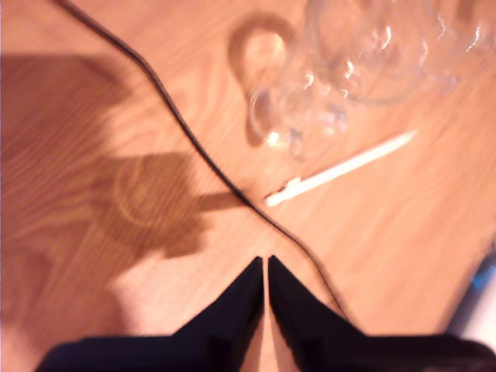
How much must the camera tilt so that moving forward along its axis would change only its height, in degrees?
Around 16 deg

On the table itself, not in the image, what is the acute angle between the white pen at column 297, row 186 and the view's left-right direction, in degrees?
Around 23 deg

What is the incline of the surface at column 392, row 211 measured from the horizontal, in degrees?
Around 0 deg

